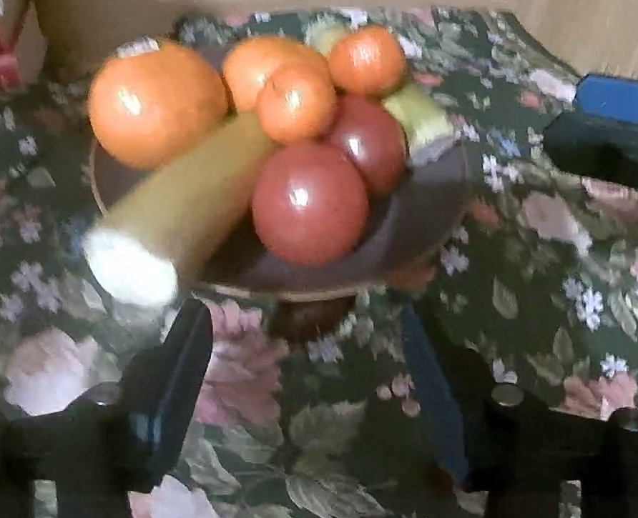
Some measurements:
depth order the spot at pixel (94, 321) vs the spot at pixel (526, 228) - farther ... the spot at pixel (526, 228)
the spot at pixel (11, 367) compared to the spot at pixel (435, 329), nearer ... the spot at pixel (435, 329)
the spot at pixel (253, 6) distance from viewpoint ... 33.8 cm
